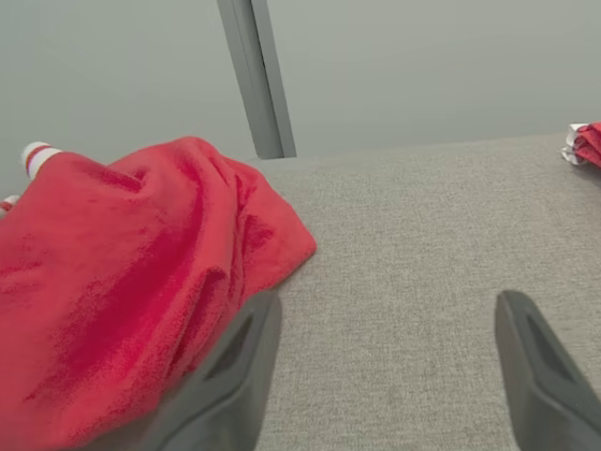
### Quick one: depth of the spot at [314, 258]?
27.7 cm from the camera.

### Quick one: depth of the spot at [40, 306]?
18.3 cm from the camera.

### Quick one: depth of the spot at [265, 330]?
9.6 cm from the camera.

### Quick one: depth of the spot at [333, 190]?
35.2 cm from the camera.

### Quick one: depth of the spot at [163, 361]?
18.6 cm from the camera.

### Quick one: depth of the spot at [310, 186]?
36.6 cm from the camera.

